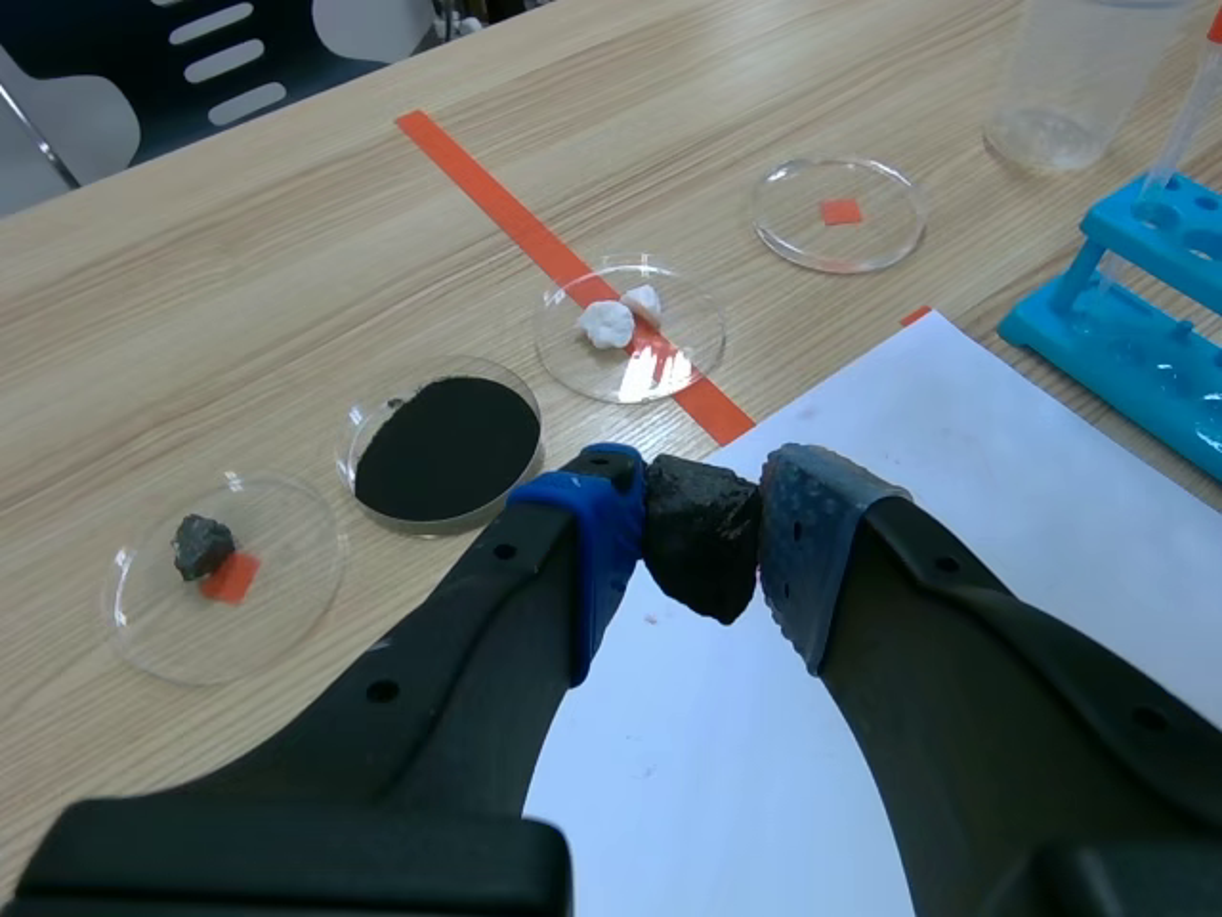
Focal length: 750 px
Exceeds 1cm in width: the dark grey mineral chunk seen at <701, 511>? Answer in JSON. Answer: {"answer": true}
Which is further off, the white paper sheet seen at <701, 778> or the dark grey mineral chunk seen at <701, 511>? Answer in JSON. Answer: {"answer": "white paper sheet"}
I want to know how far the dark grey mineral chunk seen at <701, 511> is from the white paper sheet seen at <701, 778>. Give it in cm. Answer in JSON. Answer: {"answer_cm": 15.0}
